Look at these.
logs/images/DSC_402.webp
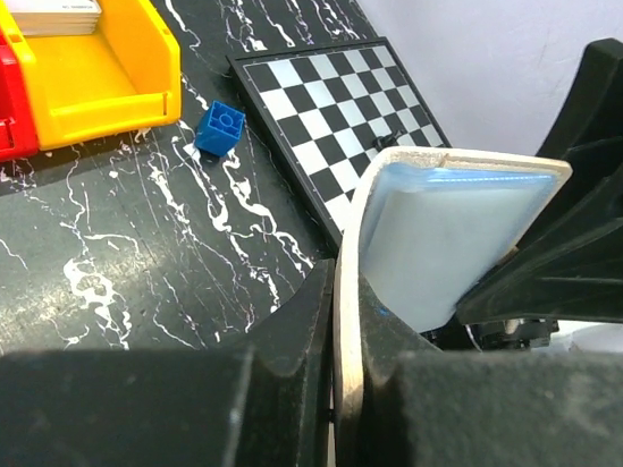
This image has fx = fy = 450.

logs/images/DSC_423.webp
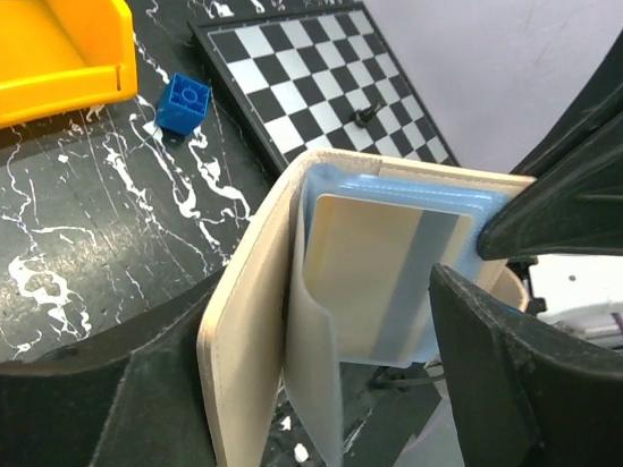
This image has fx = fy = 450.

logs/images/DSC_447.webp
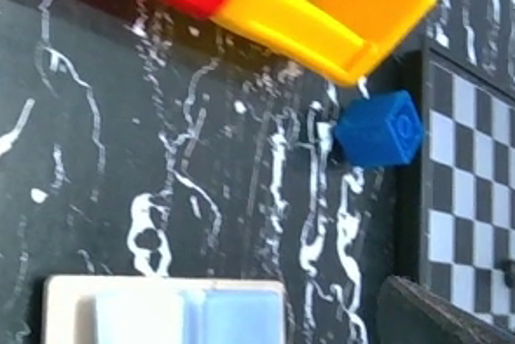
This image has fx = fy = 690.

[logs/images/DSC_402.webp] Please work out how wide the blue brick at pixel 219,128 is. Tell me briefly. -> 4.1cm wide.
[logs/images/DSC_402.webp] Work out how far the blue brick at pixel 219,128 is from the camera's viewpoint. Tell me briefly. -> 42.3cm, roughly.
